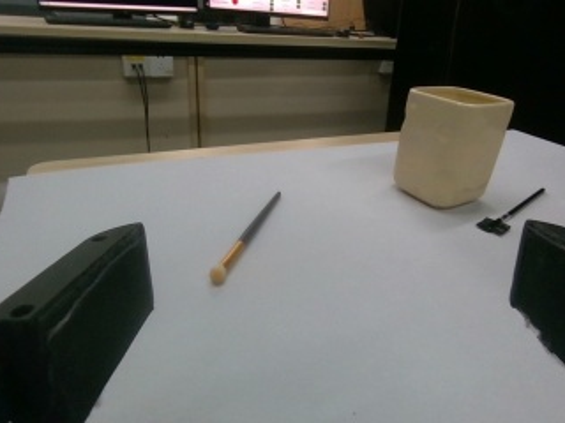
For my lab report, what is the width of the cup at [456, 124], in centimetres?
9.7 centimetres
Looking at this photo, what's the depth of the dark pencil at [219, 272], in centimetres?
26.9 centimetres
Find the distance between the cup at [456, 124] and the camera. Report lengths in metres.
0.355 metres
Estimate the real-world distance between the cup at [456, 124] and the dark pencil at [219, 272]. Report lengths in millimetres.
253 millimetres
